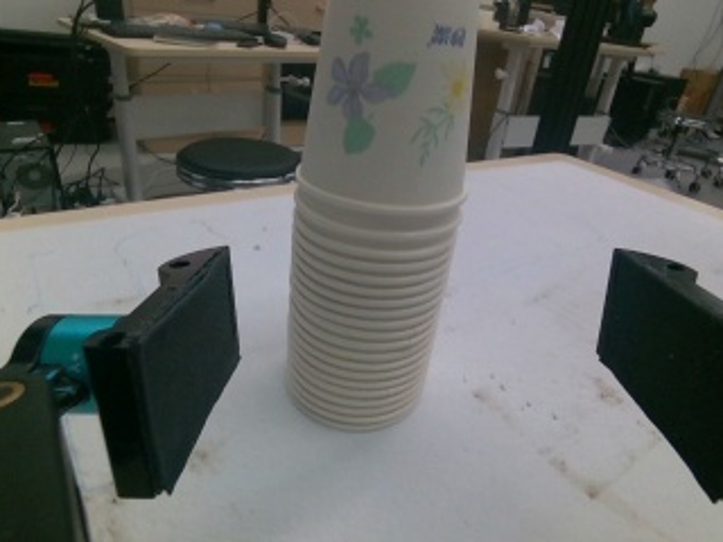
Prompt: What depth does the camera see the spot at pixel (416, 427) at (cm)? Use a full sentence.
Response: The distance from the camera to the spot at pixel (416, 427) comes out to 23.9 cm.

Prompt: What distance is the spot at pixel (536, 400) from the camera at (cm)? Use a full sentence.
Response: In this image, the depth of the spot at pixel (536, 400) is roughly 26.2 cm.

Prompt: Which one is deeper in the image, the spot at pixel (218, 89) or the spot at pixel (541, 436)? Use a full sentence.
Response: Of the two, the spot at pixel (541, 436) and the spot at pixel (218, 89), the farther is the spot at pixel (218, 89).

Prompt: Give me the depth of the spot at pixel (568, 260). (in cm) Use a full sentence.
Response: The spot at pixel (568, 260) sits 41.6 cm from the camera.

